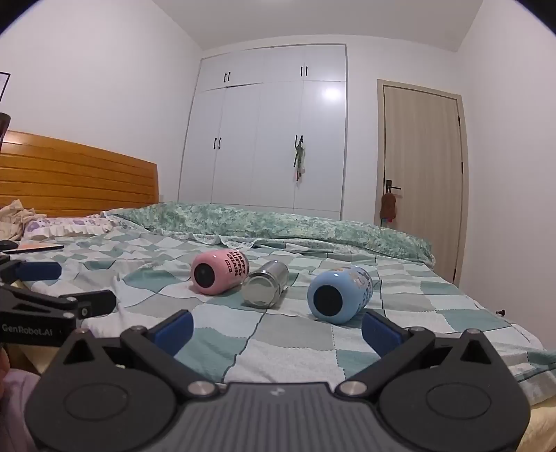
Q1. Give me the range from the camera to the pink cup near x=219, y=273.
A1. About 0.45 metres

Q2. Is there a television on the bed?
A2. No, there is not.

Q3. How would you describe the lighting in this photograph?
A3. Bright and fairly even

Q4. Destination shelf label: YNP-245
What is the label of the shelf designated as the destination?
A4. YNP-245

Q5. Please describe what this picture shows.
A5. Three cups lie on their sides on a bed with a green, white and grey patterned cover, with a white wardrobe and a wooden door behind and black gripper fingers in the foreground.

